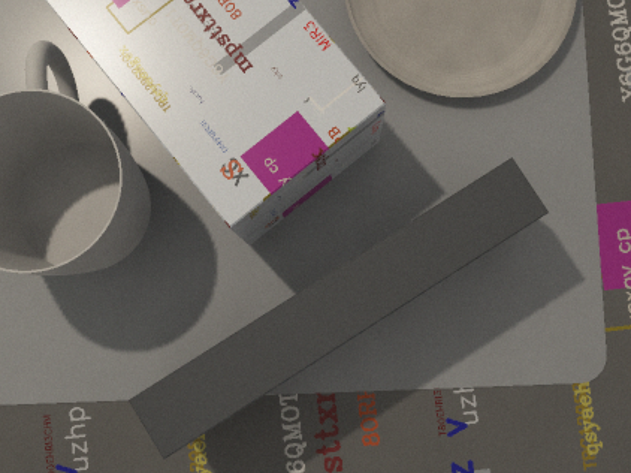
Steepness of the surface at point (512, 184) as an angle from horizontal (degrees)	0
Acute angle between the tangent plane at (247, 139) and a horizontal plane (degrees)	0
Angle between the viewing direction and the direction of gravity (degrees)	8
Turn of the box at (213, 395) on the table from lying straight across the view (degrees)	32
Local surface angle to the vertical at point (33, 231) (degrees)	89
